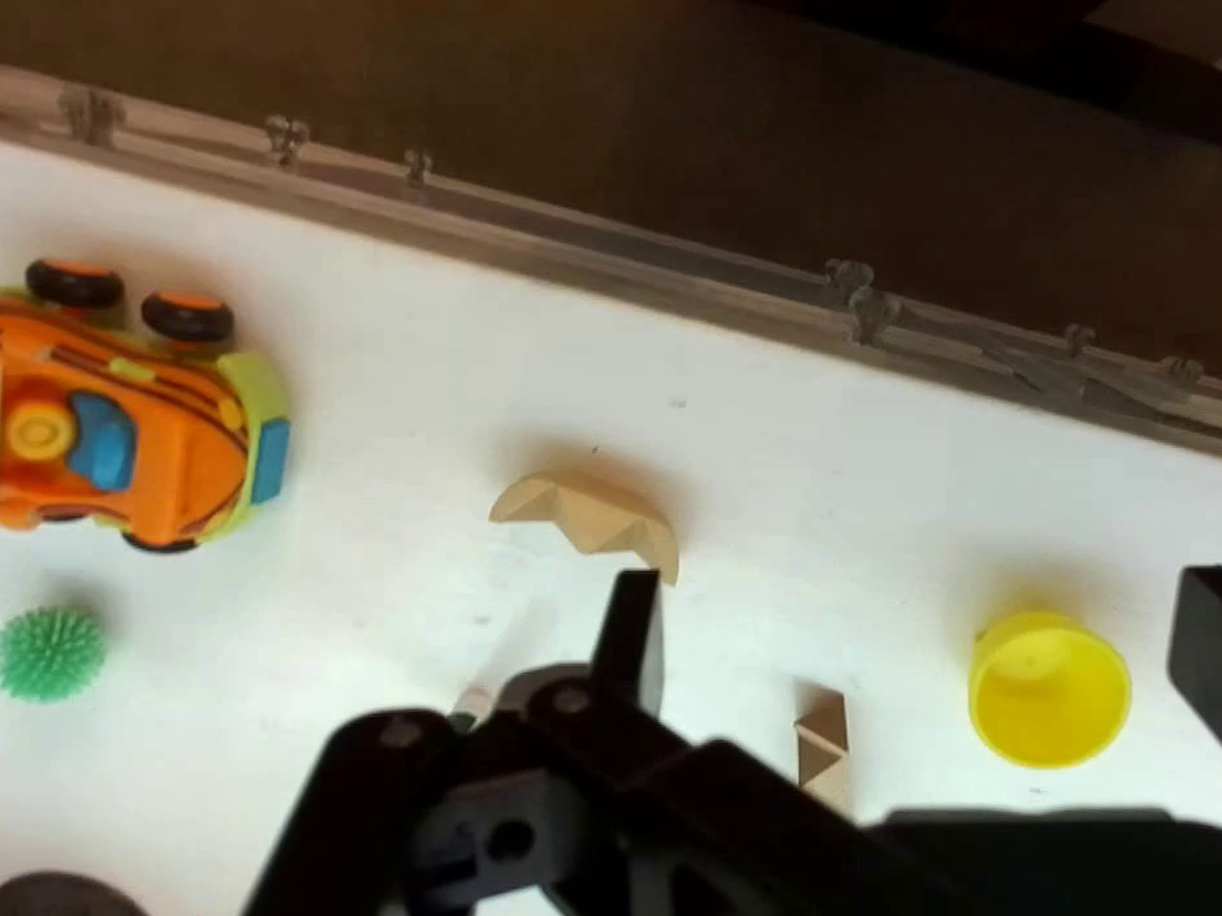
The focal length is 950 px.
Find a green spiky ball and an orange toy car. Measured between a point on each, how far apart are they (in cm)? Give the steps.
Green spiky ball: at (47, 653), depth ~ 37.0 cm
Orange toy car: at (99, 417), depth ~ 32.5 cm
Gap in the image plane ~ 10.2 cm
Depth gap = 37.0 - 32.5 = 4.5 cm
Distance = sqrt(gap in the image plane**2 + depth gap**2) = sqrt(10.2**2 + 4.5**2) = 11.1 cm
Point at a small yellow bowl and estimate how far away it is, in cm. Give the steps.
Pixel: (1050, 690)
Edge pixels: (967, 678), (1130, 703)
Span in the image = sqrt((1130 - 967)**2 + (703 - 678)**2) = 165 px
Real span ~ 6.0 cm
Depth = focal length * real span / span in the image = 950 * 6.0 / 165 = 34.5 cm
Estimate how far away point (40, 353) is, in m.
0.313
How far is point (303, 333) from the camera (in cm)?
36.0
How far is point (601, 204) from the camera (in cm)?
113.5
